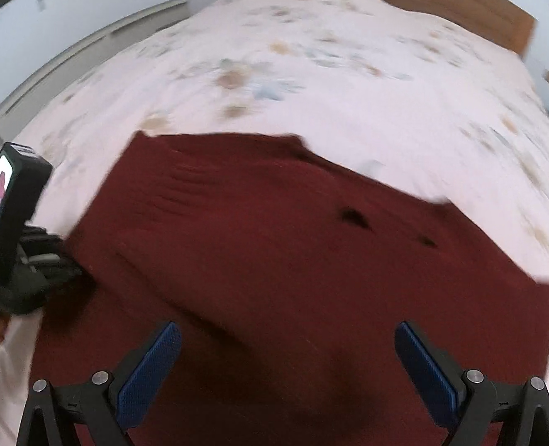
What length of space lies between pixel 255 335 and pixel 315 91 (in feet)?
1.170

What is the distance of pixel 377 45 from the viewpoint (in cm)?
56.2

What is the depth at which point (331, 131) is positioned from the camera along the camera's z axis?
29.9cm

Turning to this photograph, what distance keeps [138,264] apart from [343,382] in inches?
7.11

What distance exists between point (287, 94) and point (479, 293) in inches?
14.04

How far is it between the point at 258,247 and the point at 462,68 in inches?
35.19

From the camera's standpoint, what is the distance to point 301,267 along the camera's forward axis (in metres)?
0.190

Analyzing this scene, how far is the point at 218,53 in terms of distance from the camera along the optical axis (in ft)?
1.595

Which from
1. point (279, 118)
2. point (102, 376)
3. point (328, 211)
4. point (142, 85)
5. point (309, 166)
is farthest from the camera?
point (142, 85)

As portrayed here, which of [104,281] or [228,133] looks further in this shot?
[228,133]

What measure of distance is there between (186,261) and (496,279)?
0.281 metres

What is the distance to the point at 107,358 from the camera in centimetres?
15.2

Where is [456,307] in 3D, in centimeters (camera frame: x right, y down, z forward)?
(15.2, 6.8, 16.6)

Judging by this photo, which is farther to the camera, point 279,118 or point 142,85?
point 142,85

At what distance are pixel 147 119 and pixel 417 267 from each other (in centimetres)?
39.6

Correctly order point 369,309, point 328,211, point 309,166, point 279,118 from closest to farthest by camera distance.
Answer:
point 369,309 < point 328,211 < point 309,166 < point 279,118

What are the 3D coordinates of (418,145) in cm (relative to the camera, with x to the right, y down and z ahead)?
(18.9, -10.7, 29.1)

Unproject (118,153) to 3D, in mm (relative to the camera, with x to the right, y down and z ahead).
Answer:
(-213, -98, 293)

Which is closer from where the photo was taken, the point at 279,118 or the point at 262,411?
the point at 262,411

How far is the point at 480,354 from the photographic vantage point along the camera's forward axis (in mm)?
139

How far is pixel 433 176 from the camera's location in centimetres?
25.9

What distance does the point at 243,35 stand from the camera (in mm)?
572

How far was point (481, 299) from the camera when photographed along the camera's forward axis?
16.5 centimetres
